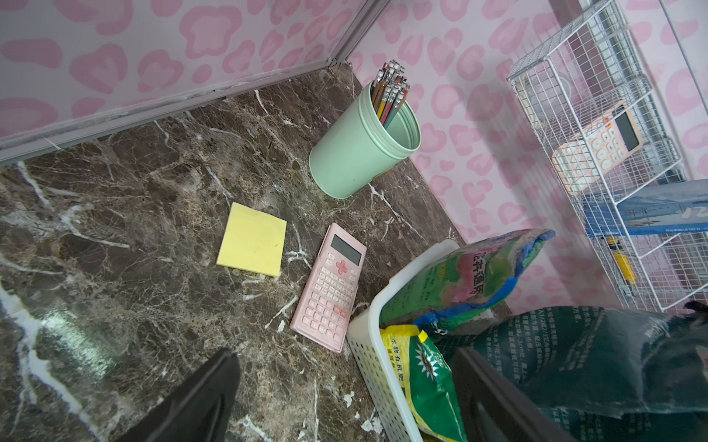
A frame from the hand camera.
The distance from the camera to the spot at 611,58 is 15 inches.
The segment joining the spot at 387,120 and the spot at 611,58 has a length of 15 inches.
Along the viewing axis, the spot at 335,266 lies beyond the spot at 90,317 by 6 inches.
Of the spot at 387,120 and the spot at 402,15, the more distant from the viewpoint is the spot at 402,15.
The depth of the spot at 638,359 is 7 inches.
From where the picture was taken, the spot at 82,267 is about 9 inches away.
